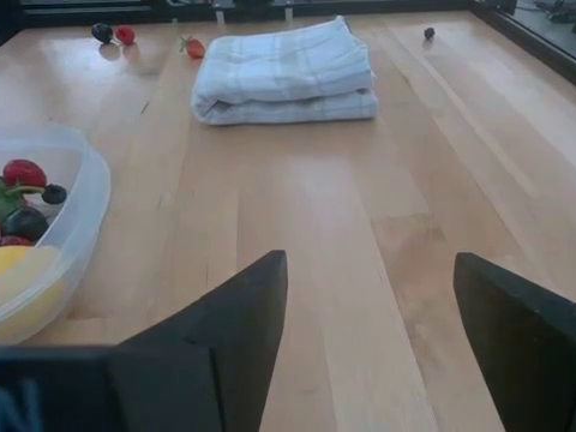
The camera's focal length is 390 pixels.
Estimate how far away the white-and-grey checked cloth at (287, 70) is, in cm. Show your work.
Actual span: about 16.2 cm
Endpoints: (197, 76), (369, 66)
Span in pixels = sqrt((369 - 197)^2 + (76 - 66)^2) = 172 px
Depth = focal length * actual span / span in pixels = 390 * 16.2 / 172 = 36.7 cm
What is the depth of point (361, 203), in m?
0.289
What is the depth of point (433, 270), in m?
0.243
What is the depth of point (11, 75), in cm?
45.3
